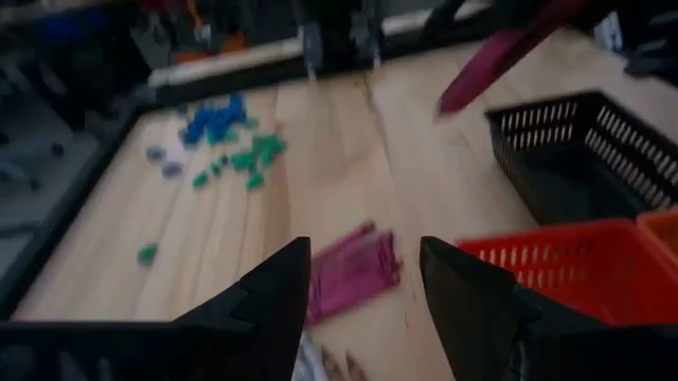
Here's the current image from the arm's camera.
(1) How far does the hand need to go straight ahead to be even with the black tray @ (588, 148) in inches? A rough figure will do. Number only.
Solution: 9
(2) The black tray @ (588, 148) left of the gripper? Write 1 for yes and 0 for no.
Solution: 0
